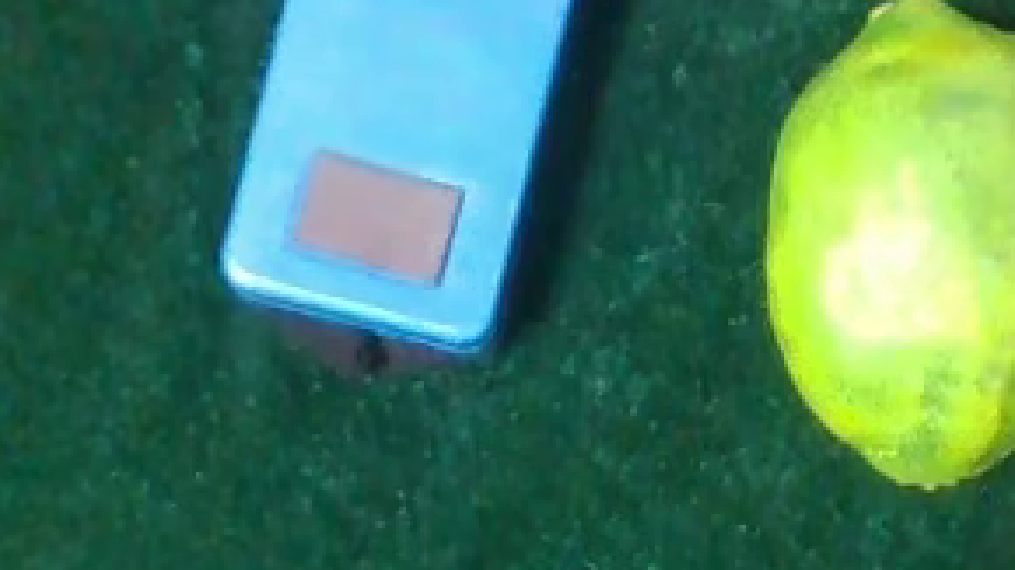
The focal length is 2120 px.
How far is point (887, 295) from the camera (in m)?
0.381
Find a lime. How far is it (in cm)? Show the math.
Position in the image: (939, 176)
Opposite edges: (938, 1), (938, 487)
Size in the image = 487 - 1 = 486 px
Actual size ≈ 9.0 cm
Depth = focal length × actual size / size in the image = 2120 × 9.0 / 486 = 39.3 cm
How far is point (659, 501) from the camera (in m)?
0.437
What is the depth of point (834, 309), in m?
0.385
